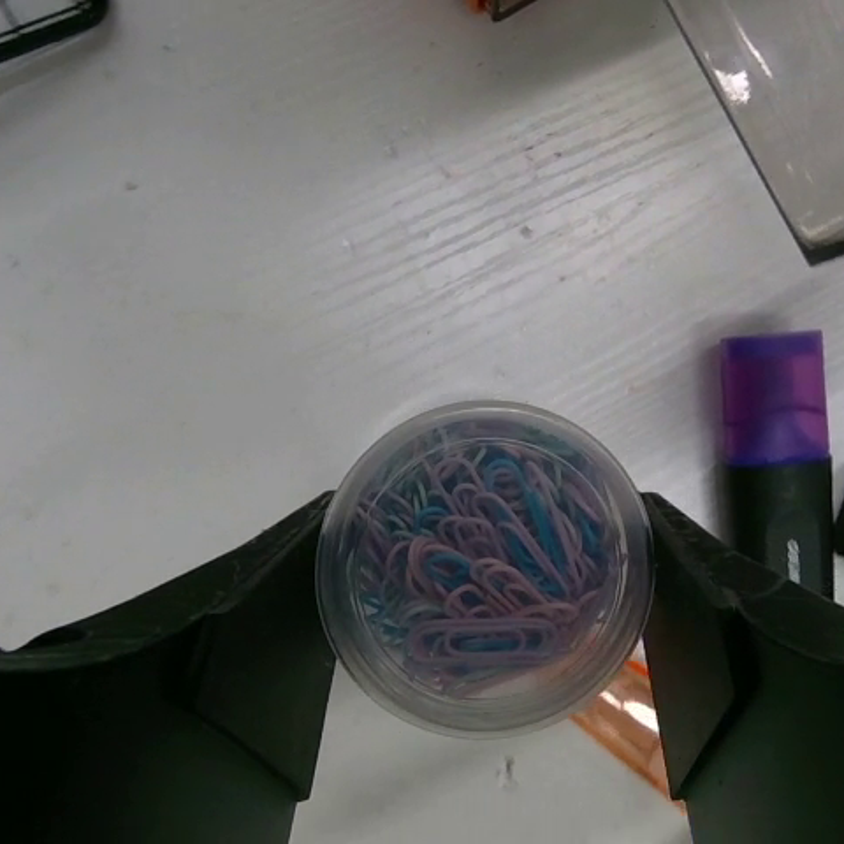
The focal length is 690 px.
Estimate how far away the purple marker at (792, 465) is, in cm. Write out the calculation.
True span ≈ 2.6 cm
Edge pixels: (725, 467), (831, 464)
Span in the image = √((831 - 725)² + (467 - 464)²) = 106 px
Distance from the camera = focal length × true span / span in the image = 690 × 2.6 / 106 = 16.9 cm
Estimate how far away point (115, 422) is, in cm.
17.1
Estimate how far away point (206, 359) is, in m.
0.172
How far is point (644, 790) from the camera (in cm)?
18.6
